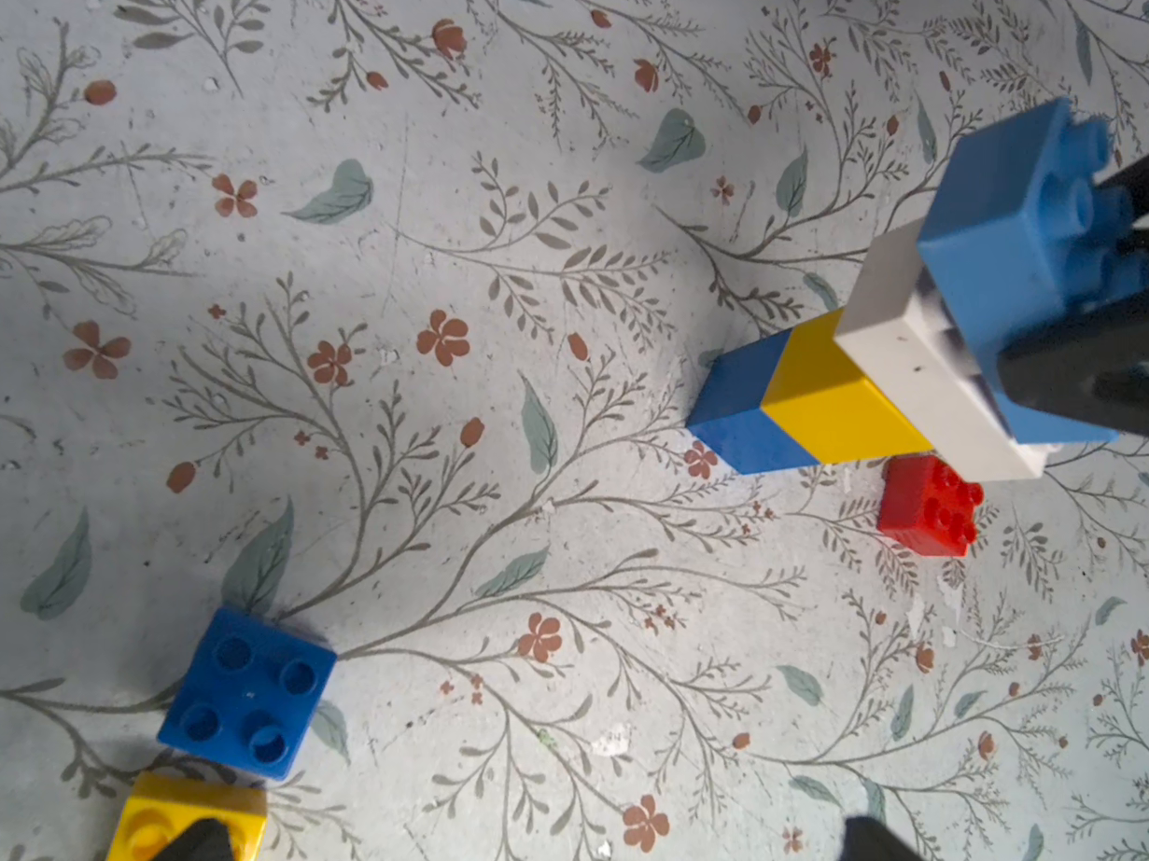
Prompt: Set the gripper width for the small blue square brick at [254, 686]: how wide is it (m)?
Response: About 0.031 meters.

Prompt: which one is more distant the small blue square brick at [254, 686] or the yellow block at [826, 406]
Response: It would be the yellow block.

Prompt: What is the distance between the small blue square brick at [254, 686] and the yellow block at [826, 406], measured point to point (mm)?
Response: That's roughly 170 millimeters.

